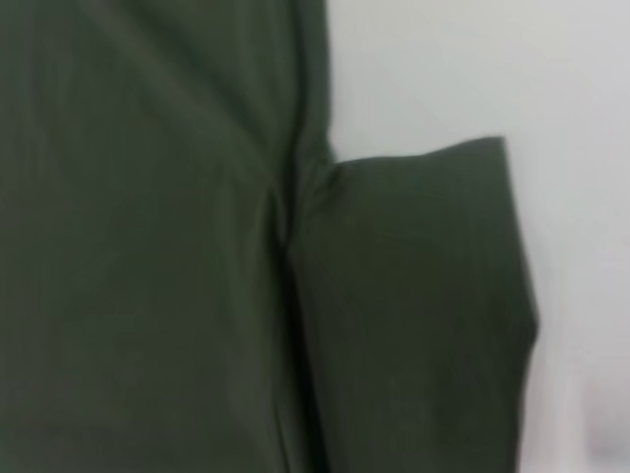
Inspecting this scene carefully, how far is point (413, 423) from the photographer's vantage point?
264 millimetres

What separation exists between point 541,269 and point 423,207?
0.191 ft

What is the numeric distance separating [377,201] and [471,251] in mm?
52

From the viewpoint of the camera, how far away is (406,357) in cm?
27.0

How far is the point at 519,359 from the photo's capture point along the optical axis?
246 millimetres

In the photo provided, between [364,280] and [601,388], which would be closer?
[601,388]

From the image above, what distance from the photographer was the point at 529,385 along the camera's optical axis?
0.24 metres

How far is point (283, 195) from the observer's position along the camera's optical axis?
306 mm

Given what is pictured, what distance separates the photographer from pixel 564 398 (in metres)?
0.24

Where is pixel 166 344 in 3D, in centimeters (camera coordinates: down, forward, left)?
(6.0, 33.8, 8.7)

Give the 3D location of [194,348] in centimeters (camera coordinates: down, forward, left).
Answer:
(6.0, 32.8, 6.9)

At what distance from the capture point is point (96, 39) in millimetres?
398

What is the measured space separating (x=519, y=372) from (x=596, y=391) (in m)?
0.03

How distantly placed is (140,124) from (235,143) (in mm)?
79

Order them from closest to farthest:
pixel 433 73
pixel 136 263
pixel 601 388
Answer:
pixel 601 388 < pixel 433 73 < pixel 136 263

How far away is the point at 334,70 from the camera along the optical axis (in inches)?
12.21

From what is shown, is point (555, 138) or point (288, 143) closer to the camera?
point (555, 138)

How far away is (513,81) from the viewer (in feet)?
0.87

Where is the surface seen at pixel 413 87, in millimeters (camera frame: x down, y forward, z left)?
(-73, 287, -45)

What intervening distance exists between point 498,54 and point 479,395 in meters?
0.15

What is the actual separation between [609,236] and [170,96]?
0.25 metres

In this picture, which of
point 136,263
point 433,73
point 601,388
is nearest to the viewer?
point 601,388

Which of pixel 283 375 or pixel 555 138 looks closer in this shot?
pixel 555 138
